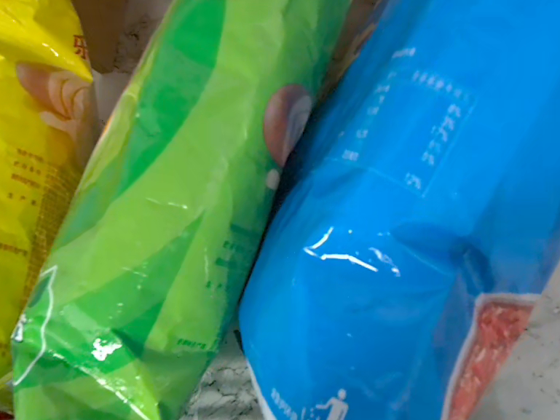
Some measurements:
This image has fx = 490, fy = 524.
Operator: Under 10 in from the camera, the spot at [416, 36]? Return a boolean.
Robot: true
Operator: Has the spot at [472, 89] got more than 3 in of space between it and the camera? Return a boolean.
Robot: true
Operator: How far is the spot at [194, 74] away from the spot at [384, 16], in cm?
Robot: 5.9 cm
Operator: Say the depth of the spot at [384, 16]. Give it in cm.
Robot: 15.2 cm
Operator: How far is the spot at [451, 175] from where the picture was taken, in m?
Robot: 0.106 m
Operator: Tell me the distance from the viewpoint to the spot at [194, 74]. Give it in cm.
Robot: 15.1 cm
